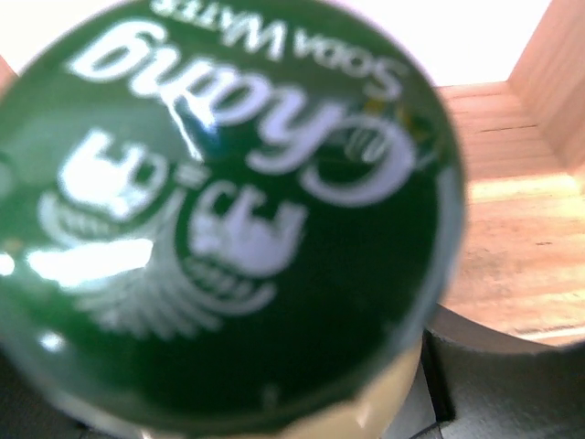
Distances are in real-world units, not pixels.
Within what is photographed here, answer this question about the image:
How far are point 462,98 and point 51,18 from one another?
0.973 feet

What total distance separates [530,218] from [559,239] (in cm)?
2.0

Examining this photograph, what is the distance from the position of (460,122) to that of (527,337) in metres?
0.158

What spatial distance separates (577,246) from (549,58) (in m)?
0.135

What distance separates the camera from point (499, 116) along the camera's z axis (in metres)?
0.269

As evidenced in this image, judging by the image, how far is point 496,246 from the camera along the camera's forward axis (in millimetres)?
212

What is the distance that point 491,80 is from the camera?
29.0 centimetres

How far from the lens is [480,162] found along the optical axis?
24.6 centimetres

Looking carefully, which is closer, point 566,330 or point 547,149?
point 566,330

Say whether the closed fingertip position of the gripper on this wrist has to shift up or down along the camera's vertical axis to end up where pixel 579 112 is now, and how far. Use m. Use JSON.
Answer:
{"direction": "up", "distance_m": 0.088}

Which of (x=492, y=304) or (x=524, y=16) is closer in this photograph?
(x=492, y=304)

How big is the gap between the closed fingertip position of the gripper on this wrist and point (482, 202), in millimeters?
155

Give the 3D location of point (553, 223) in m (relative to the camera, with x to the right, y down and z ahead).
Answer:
(0.162, 0.001, 0.219)

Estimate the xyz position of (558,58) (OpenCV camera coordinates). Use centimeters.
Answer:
(18.1, -11.0, 24.0)

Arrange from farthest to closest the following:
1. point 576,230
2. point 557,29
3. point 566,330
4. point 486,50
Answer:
point 486,50 → point 557,29 → point 576,230 → point 566,330

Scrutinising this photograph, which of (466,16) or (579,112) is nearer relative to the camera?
(579,112)

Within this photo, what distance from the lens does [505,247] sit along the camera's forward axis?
0.212 meters

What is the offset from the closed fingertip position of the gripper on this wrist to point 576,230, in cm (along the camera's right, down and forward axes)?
(18.0, -1.2, 6.6)

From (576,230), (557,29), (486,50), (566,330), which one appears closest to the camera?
(566,330)

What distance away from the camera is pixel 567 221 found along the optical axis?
0.219 metres

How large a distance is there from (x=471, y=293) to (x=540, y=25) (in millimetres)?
204

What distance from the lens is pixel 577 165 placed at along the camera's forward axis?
232mm

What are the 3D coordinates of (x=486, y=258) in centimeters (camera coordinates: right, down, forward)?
(11.5, 2.1, 20.9)

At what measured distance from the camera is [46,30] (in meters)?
0.233

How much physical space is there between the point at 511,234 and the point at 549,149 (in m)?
0.083

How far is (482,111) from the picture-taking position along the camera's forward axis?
27.2cm
